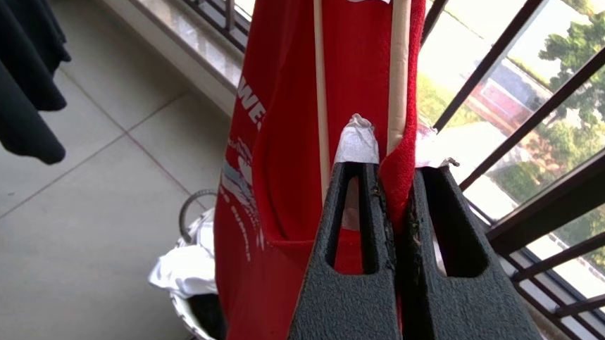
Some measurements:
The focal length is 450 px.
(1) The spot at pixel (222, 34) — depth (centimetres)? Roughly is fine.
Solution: 134
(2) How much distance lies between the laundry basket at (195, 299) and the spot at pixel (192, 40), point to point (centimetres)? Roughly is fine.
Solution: 74
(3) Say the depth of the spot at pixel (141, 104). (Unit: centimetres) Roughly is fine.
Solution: 153
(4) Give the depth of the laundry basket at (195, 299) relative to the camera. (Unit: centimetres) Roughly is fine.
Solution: 103
